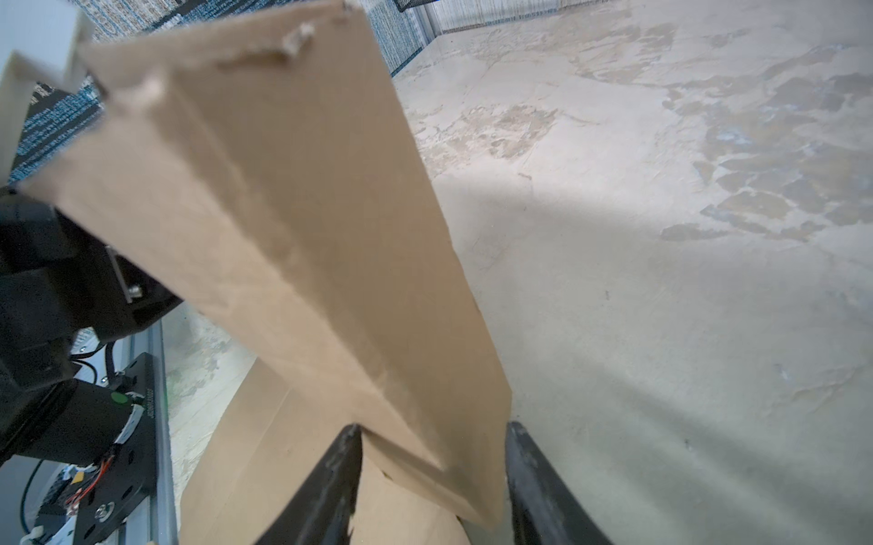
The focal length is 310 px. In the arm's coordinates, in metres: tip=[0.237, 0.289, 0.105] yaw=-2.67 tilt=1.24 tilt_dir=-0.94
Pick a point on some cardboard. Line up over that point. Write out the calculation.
Cardboard: at (247, 175)
Going straight down, the gripper lands at: (502, 493)
Offset right in the image: about 0.006 m, ignoring height (the point only appears left of the landing spot because of the viewpoint)
Offset up in the image: about 0.015 m
Image right, in the arm's axes = (cos(yaw), sin(yaw)) = (cos(-2.67), sin(-2.67)) = (-0.891, -0.454)
Image up, in the arm's axes = (-sin(yaw), cos(yaw)) = (0.454, -0.891)
Move = offset right * image right + offset up * image up = 0.006 * (-0.891, -0.454) + 0.015 * (0.454, -0.891) = (0.001, -0.016) m
Target = tip + move = (0.237, 0.289) + (0.001, -0.016) = (0.238, 0.273) m
Distance to move = sqrt(0.001^2 + (-0.016)^2) = 0.016 m
Lined up already (within 0.02 m)? 0.016 < 0.02, so yes
